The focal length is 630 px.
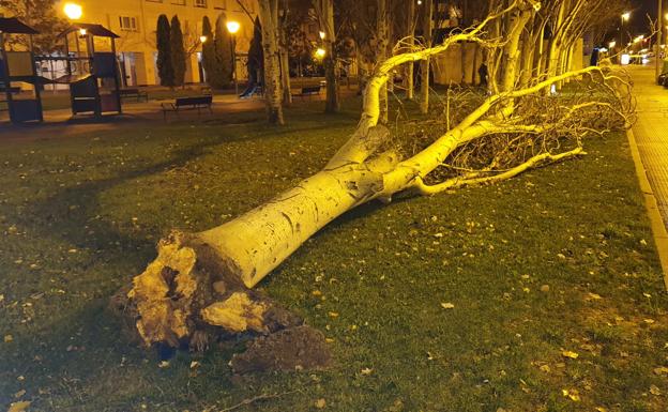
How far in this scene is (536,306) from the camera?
480cm

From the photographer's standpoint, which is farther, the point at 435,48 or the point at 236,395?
the point at 435,48

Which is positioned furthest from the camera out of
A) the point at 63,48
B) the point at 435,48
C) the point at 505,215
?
the point at 63,48

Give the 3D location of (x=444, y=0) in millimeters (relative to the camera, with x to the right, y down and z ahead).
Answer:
(6853, -12714, 38688)

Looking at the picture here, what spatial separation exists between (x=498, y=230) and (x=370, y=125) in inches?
77.7

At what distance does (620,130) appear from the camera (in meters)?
15.1

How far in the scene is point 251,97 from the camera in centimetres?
2997

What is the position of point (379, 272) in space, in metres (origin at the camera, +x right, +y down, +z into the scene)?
(0.40, 0.59, 5.55)

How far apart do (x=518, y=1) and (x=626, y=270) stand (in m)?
7.26

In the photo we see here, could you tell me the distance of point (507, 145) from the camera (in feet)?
31.7

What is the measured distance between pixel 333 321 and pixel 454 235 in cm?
241

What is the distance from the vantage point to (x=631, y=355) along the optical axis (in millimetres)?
4055

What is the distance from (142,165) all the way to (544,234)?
271 inches

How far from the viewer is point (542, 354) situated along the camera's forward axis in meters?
4.05

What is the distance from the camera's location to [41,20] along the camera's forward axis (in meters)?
37.8

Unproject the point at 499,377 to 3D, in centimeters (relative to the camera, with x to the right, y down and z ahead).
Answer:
(100, 103, 378)

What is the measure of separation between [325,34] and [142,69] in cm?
3617

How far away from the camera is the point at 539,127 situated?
32.5ft

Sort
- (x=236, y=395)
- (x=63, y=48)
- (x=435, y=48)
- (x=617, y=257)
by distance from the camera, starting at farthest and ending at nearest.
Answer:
(x=63, y=48)
(x=435, y=48)
(x=617, y=257)
(x=236, y=395)

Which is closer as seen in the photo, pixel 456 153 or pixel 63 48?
pixel 456 153

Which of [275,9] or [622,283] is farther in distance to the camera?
[275,9]

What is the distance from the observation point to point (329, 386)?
146 inches

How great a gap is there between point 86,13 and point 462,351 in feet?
158
